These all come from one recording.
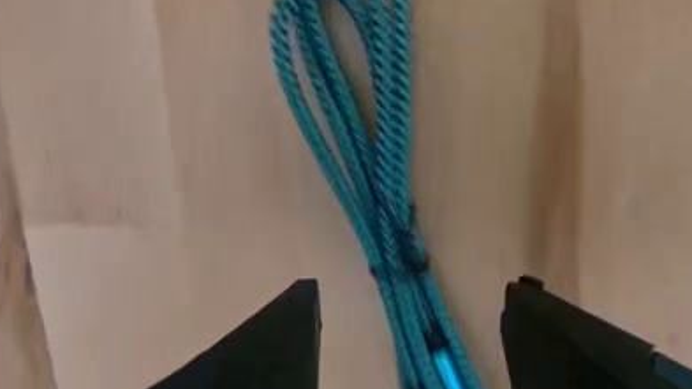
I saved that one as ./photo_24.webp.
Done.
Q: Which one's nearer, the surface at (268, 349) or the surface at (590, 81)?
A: the surface at (268, 349)
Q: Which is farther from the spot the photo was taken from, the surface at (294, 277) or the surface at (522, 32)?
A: the surface at (294, 277)
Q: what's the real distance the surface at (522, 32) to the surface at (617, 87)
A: about 2.3 centimeters
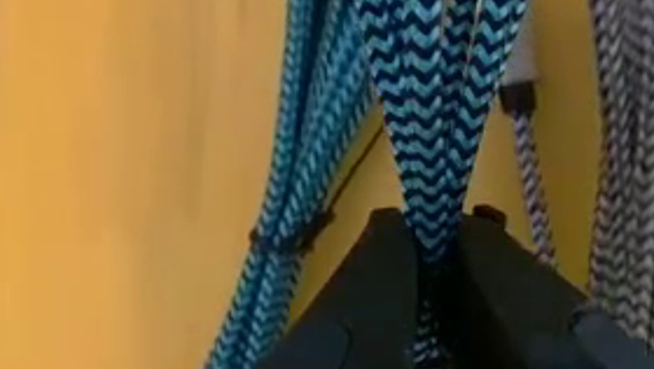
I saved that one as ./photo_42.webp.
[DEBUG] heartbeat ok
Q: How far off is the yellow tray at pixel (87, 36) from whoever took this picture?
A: about 16.1 centimeters
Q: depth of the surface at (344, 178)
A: about 14.0 centimeters
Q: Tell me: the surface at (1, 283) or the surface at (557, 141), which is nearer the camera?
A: the surface at (557, 141)
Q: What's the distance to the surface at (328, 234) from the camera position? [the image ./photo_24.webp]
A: about 13.6 centimeters
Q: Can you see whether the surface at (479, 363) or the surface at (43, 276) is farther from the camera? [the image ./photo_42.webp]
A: the surface at (43, 276)
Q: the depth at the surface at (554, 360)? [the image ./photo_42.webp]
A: about 6.6 centimeters
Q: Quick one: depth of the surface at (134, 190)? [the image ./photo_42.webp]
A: about 15.8 centimeters
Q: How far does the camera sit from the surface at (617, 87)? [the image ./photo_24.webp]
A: about 11.6 centimeters
